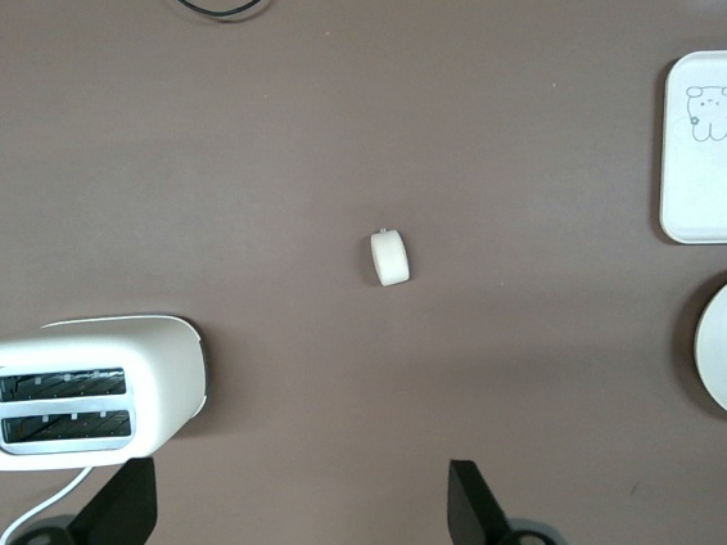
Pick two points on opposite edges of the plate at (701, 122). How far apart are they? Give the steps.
Real size: about 22.2 cm
Opposite edges: (700, 52), (700, 243)
Size in pixels = 243 - 52 = 191 px
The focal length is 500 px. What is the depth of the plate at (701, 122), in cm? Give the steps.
Depth = focal length * real size / size in pixels = 500 * 22.2 / 191 = 58.1 cm
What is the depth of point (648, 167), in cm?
59.5
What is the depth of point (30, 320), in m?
0.633
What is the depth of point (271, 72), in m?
0.597
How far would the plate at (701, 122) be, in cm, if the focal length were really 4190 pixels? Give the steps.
Depth = focal length * real size / size in pixels = 4190 * 22.2 / 191 = 487.0 cm
